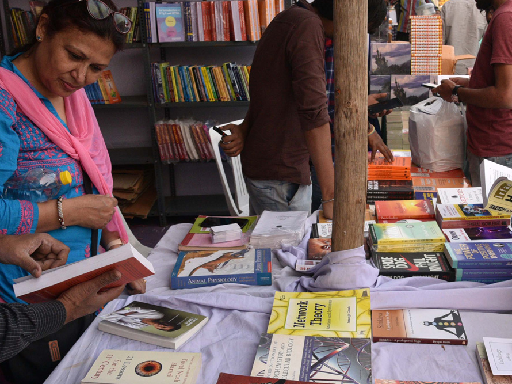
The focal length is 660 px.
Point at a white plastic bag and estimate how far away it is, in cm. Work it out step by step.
Pixel: (436, 135)
Opposite edges: (431, 98), (442, 170)
Span in pixels = sqrt((442 - 431)**2 + (170 - 98)**2) = 73 px
True span ~ 27.6 cm
Depth = focal length * true span / span in pixels = 660 * 27.6 / 73 = 249.5 cm
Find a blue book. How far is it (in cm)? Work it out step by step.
Pixel: (222, 267)
Opposite edges: (171, 271), (271, 264)
Span in pixels = sqrt((271 - 171)**2 + (271 - 264)**2) = 100 px
True span ~ 24.6 cm
Depth = focal length * true span / span in pixels = 660 * 24.6 / 100 = 162.4 cm
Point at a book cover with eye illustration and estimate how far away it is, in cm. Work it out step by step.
Pixel: (142, 374)
Opposite edges: (80, 381), (198, 373)
Span in pixels = sqrt((198 - 80)**2 + (381 - 373)**2) = 118 px
True span ~ 21.8 cm
Depth = focal length * true span / span in pixels = 660 * 21.8 / 118 = 121.9 cm
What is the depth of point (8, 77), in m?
1.385
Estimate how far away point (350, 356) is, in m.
1.265
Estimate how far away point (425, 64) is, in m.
3.456
